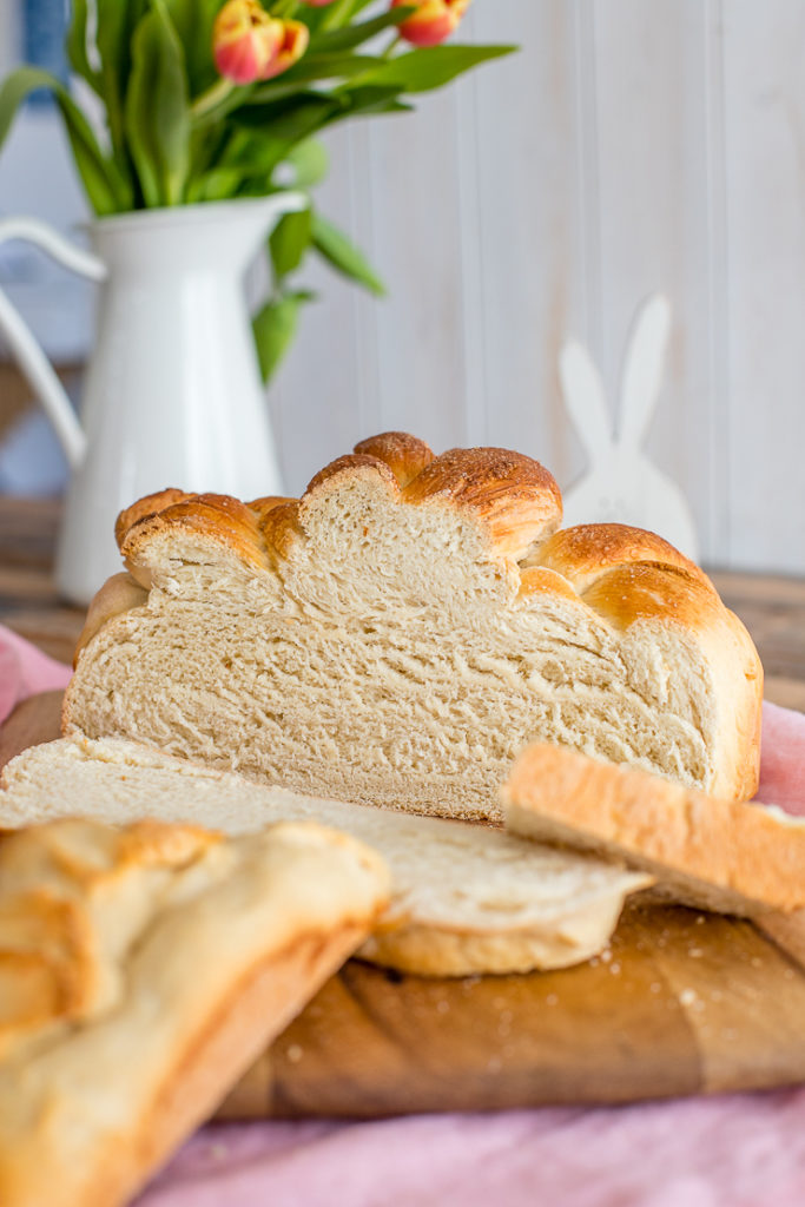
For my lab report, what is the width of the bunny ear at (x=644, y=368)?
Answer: 1.4 centimeters.
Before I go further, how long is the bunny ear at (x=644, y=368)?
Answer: 5.5 centimeters.
